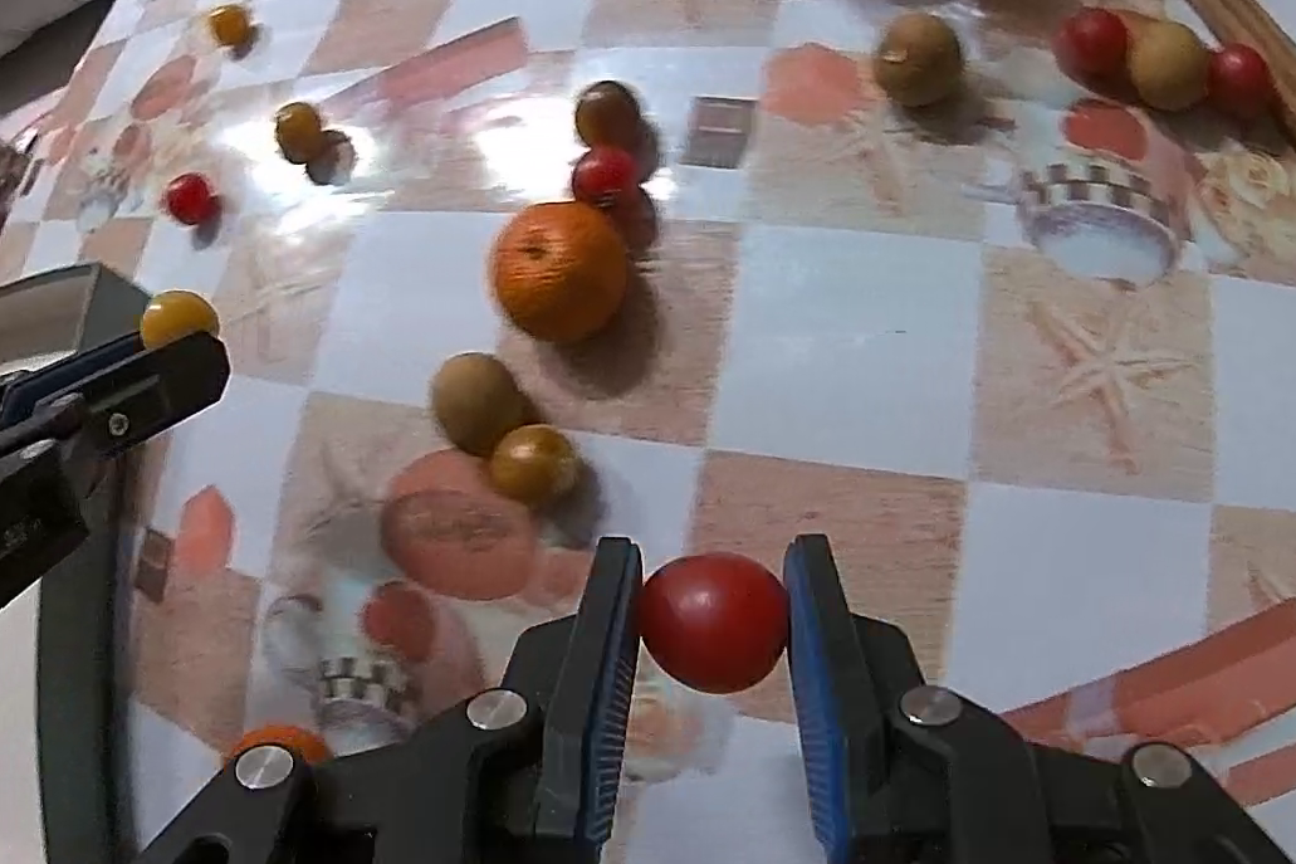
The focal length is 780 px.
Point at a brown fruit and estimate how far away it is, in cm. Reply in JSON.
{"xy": [478, 403], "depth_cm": 18.7}
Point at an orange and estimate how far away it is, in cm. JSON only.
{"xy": [554, 262], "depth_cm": 18.5}
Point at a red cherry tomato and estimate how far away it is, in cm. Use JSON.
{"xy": [709, 613], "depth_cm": 10.4}
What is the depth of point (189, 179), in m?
0.251
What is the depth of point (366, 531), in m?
0.205
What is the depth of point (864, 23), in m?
0.224
